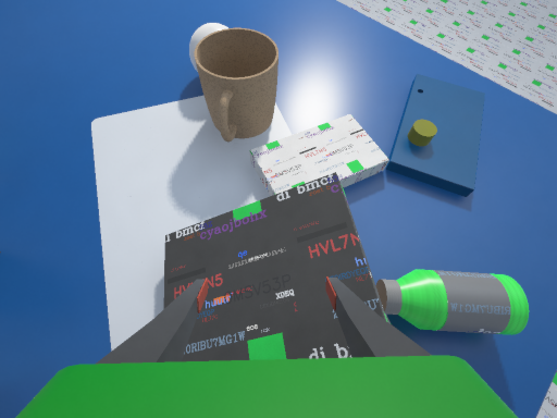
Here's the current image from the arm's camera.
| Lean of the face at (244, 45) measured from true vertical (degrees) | 0 |
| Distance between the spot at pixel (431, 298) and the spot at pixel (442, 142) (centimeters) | 22.3 |
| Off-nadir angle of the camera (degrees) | 29 |
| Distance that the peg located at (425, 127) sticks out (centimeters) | 1.8 |
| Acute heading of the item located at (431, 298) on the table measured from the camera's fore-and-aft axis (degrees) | 89 |
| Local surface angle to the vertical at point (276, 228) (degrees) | 66 |
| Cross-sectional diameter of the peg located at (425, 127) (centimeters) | 2.9 |
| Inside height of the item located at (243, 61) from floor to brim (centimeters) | 8.9 |
